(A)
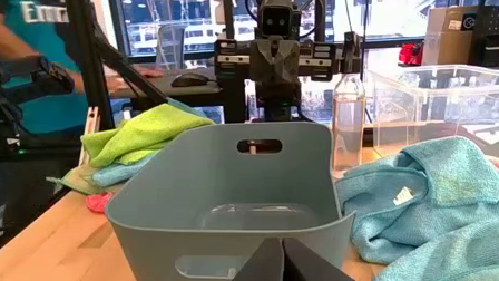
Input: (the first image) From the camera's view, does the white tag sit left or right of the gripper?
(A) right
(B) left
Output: A
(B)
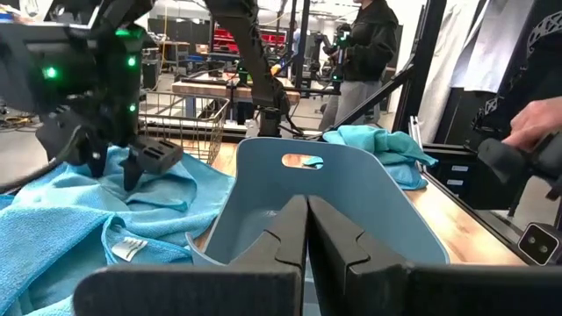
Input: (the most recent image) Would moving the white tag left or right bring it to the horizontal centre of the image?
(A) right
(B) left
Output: A
